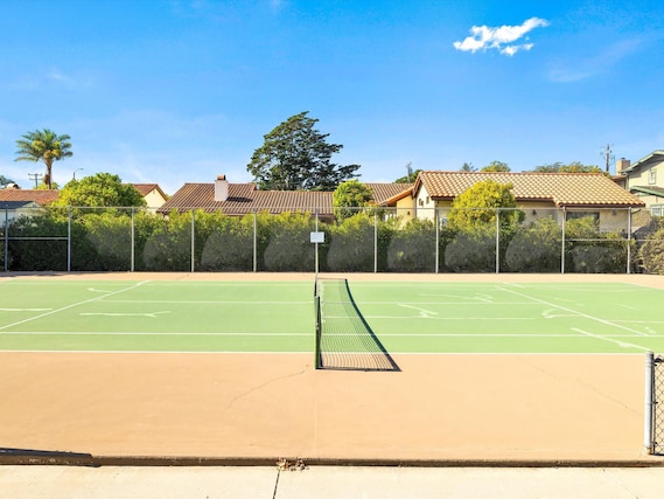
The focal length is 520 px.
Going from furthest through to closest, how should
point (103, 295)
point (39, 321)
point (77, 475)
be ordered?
point (103, 295) → point (39, 321) → point (77, 475)

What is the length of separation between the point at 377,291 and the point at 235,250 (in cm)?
840

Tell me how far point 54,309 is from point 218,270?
1068cm

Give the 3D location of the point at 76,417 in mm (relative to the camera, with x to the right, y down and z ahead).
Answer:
(-2461, 1618, 4925)

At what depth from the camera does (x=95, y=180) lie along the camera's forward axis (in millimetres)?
38387

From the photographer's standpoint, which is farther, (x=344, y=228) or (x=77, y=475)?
(x=344, y=228)

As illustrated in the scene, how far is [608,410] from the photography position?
17.5 feet

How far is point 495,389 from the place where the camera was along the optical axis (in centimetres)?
598

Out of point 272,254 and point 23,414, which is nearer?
point 23,414

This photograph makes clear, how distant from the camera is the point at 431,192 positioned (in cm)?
3005

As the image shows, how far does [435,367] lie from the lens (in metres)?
6.94

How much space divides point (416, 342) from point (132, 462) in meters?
5.45

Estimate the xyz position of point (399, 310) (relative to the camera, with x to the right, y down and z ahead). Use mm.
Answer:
(1602, 1438, 12339)

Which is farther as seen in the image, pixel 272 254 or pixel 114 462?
pixel 272 254

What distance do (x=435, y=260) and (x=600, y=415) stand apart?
17314 millimetres

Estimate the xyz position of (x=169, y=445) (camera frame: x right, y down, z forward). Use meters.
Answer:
(-1.35, 1.64, 4.29)

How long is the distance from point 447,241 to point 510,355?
15.2m

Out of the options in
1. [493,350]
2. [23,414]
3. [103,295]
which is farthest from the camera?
[103,295]

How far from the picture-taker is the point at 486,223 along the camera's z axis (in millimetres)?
23108

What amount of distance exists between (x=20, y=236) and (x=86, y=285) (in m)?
6.85

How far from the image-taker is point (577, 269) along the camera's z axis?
75.0 ft

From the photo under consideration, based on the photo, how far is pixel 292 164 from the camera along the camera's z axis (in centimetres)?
5743

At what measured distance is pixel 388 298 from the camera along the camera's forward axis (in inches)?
572
